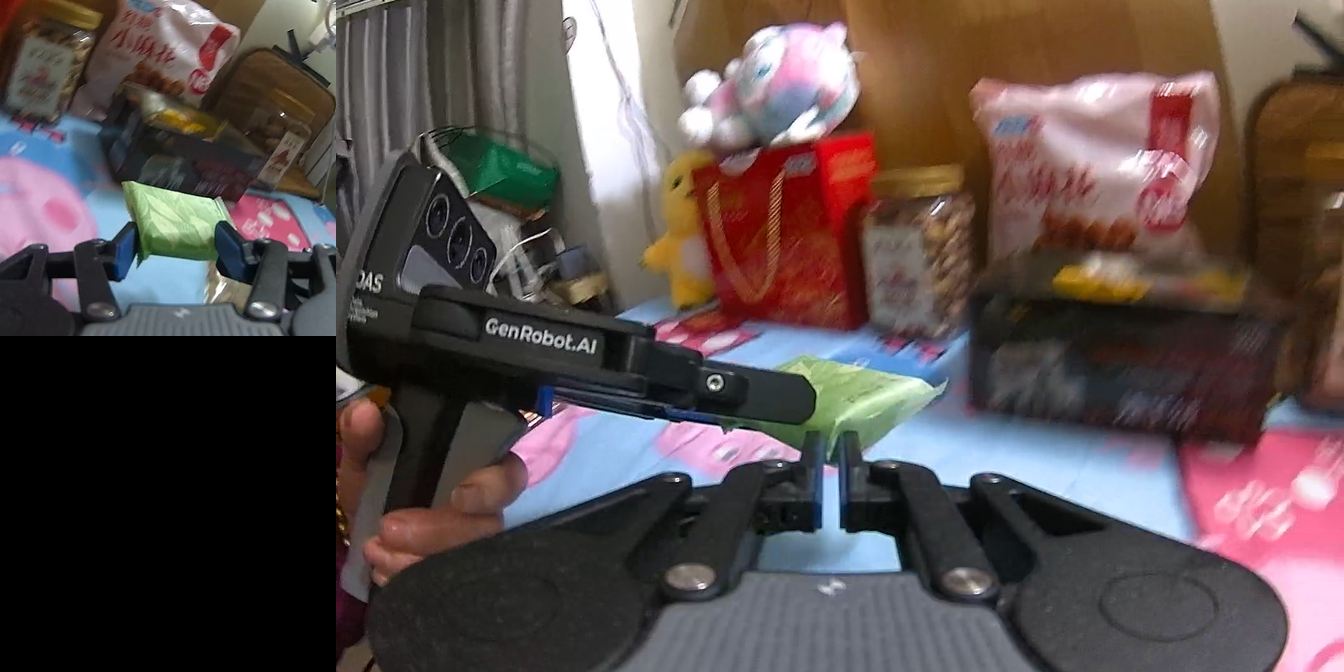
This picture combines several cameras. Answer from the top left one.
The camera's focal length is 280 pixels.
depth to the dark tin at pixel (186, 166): 0.314 m
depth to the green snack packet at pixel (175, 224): 0.159 m
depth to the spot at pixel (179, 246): 0.149 m
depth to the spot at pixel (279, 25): 0.468 m
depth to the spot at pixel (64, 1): 0.268 m
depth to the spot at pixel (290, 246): 0.360 m
